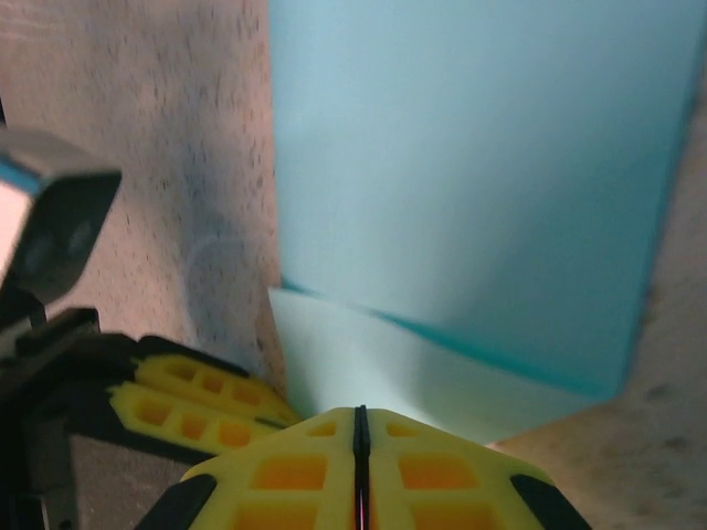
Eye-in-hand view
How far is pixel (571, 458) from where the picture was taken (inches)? 3.1 inches from the camera.
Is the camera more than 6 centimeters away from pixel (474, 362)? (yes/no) Yes.
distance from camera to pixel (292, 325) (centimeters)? 14.0 centimeters from the camera.
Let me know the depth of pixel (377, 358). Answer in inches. Roughly 4.5 inches.
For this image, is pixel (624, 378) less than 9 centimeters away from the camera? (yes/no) Yes.
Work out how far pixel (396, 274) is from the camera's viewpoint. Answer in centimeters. It's roughly 10.3 centimeters from the lens.
